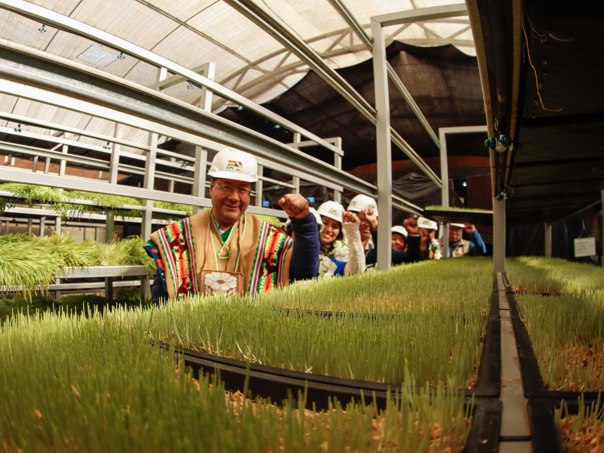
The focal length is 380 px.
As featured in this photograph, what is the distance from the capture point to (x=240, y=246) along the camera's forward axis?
138cm

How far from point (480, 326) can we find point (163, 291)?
108 centimetres

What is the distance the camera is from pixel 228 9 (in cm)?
362

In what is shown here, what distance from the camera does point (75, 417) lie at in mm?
279

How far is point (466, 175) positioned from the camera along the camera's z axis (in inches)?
277

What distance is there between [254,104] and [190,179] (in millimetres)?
2268

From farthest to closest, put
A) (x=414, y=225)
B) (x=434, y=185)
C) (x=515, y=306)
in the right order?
1. (x=434, y=185)
2. (x=414, y=225)
3. (x=515, y=306)

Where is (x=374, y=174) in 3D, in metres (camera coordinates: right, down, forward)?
(1.41, -1.02, 7.53)

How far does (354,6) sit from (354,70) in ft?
2.89

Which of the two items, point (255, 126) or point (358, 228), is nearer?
point (358, 228)

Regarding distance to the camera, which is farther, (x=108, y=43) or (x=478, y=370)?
(x=108, y=43)

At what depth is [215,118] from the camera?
0.87 meters

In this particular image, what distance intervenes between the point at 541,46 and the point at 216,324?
1.74 ft

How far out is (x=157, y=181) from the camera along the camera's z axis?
7.02 metres

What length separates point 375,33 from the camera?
1.81 metres

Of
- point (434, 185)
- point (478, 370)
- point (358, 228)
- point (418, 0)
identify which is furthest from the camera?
point (434, 185)

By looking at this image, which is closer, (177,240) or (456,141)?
(177,240)

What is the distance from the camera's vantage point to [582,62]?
49 cm

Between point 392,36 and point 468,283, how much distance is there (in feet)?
15.5

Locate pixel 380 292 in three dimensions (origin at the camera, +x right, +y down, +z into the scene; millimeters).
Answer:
(180, 152, 885)

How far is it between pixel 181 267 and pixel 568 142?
44.4 inches

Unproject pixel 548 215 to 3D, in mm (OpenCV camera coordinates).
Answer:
(1755, -81, 2787)

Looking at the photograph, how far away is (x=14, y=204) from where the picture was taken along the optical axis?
5.60ft
